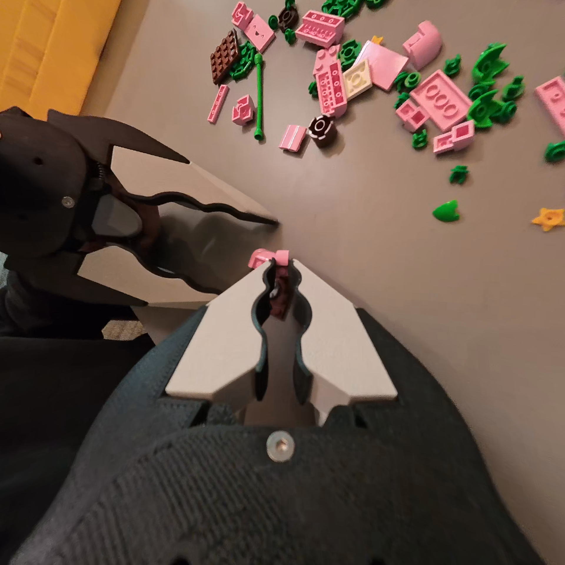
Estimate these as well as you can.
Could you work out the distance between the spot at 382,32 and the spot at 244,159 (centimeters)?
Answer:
11.7
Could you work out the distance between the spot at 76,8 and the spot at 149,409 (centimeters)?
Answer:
49.8
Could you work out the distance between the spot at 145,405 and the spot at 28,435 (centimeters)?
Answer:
19.8
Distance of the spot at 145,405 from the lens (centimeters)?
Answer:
6.1
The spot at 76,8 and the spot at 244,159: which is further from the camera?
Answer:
spot at 76,8
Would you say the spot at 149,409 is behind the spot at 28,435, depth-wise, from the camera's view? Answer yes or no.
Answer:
no
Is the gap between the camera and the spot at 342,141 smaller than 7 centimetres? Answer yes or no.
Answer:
no
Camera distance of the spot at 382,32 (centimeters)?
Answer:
14.6
